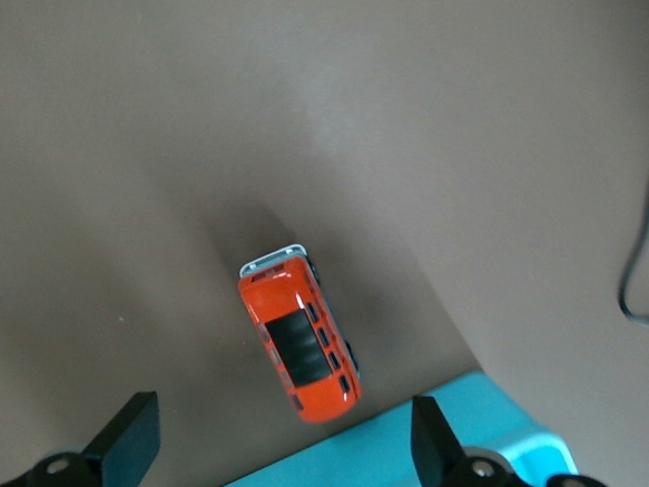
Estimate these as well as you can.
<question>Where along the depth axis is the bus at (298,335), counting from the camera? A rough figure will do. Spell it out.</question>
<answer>Twenty-seven centimetres.</answer>
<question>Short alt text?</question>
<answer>Orange toy vehicle near a robot gripper</answer>
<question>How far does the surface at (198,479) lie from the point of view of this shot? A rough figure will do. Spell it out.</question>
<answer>Thirty-five centimetres.</answer>
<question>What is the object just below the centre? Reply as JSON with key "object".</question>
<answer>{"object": "orange toy vehicle"}</answer>
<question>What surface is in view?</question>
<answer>It is a plain, smooth grey-beige surface.</answer>
